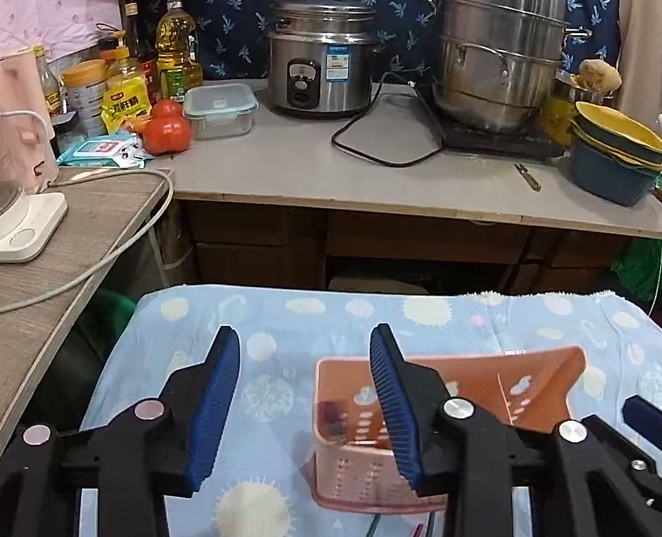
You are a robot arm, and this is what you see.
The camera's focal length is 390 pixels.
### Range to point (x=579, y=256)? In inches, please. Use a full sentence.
The camera is separated from point (x=579, y=256) by 30.5 inches.

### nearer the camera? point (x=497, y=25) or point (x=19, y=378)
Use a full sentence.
From the camera's viewpoint, the closer of point (x=497, y=25) and point (x=19, y=378) is point (x=19, y=378).

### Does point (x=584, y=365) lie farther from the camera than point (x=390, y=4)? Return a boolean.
false

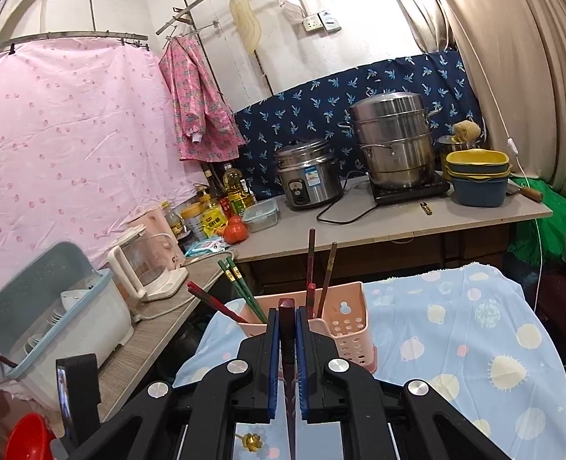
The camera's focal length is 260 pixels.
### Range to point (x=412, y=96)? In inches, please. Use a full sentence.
The camera is separated from point (x=412, y=96) by 26.6 inches.

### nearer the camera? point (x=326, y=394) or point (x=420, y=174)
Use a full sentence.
From the camera's viewpoint, the closer of point (x=326, y=394) and point (x=420, y=174) is point (x=326, y=394).

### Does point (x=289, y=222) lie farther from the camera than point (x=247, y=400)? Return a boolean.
true

